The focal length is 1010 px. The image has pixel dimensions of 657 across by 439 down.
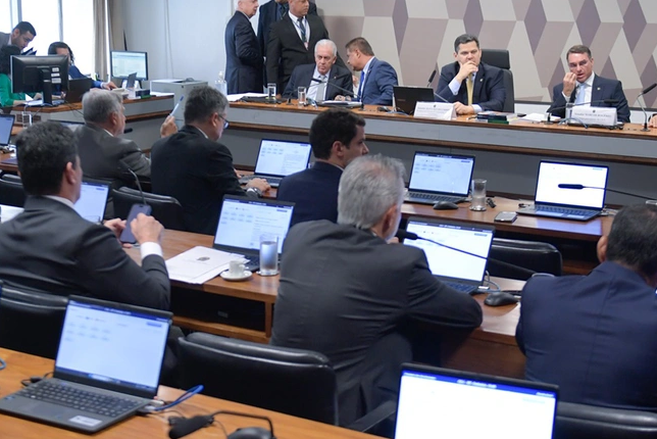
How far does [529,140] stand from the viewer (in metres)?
6.61

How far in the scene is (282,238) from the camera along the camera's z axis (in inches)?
159

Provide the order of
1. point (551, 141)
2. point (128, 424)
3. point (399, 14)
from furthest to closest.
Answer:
point (399, 14)
point (551, 141)
point (128, 424)

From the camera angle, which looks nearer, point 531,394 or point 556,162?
point 531,394

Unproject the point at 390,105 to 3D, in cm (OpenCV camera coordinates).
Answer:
(47, -86, 766)

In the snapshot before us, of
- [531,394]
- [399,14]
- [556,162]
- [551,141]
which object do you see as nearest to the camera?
[531,394]

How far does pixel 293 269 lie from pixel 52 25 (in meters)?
9.50

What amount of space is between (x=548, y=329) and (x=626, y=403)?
10.1 inches

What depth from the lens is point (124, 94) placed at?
895 centimetres

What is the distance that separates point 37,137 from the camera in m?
3.21

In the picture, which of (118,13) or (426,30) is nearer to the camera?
(426,30)

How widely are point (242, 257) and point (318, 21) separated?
20.9ft

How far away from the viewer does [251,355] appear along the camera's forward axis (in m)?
2.57

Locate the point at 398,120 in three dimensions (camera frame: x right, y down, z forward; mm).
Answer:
(492, -694, 7131)

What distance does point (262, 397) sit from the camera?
2617mm

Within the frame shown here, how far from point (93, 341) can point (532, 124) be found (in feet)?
15.1

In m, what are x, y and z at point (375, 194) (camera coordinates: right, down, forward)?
(0.14, -0.07, 2.91)

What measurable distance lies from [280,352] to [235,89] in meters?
7.76

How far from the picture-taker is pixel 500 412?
80.3 inches

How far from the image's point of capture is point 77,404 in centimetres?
247

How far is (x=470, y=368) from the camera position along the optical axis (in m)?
3.26

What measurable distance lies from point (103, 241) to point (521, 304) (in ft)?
4.21

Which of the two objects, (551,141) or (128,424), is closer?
(128,424)
